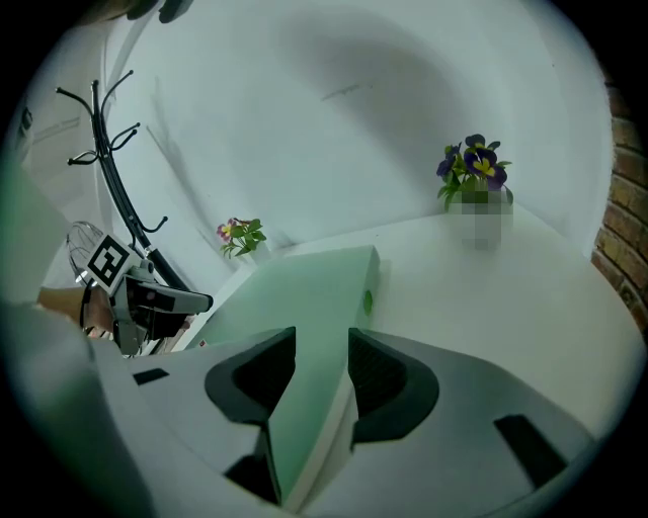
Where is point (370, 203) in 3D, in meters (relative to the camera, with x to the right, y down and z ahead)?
(0.106, -0.118, 0.329)

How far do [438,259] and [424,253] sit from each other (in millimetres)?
27

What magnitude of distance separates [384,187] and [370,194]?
3.4 cm

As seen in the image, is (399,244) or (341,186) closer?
(399,244)

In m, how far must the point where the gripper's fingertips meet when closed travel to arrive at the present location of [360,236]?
0.276

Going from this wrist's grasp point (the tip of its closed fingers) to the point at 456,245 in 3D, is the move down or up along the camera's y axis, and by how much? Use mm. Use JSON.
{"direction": "up", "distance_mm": 71}

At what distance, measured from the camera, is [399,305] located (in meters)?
0.183

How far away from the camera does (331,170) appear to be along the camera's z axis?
309 mm

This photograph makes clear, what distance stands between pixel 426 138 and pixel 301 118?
25.7cm

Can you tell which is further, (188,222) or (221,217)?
(188,222)

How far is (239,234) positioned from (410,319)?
0.358 meters

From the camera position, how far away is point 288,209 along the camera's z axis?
0.389m

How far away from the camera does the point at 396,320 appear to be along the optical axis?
169 mm

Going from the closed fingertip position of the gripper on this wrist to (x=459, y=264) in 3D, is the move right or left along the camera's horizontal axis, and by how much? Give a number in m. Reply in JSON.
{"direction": "right", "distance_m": 0.205}

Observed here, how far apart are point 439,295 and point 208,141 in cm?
62.8

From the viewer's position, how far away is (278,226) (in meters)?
0.424

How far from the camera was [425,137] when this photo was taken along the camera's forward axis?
219 millimetres

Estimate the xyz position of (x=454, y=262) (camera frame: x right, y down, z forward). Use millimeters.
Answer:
(194, 10, 186)

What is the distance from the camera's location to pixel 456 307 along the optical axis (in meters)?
0.143

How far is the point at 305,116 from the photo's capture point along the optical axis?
252mm

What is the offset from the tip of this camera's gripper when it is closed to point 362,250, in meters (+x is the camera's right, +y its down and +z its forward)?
(0.067, -0.061, 0.119)

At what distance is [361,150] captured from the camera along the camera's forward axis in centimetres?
27.0

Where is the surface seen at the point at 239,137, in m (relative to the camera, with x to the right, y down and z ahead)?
(-0.211, -0.299, 0.299)

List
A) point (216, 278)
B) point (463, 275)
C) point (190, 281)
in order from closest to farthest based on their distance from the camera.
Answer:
1. point (463, 275)
2. point (216, 278)
3. point (190, 281)

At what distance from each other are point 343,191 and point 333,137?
119 millimetres

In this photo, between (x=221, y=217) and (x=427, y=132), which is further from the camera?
(x=221, y=217)

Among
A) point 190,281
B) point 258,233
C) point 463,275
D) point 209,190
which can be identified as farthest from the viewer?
point 190,281
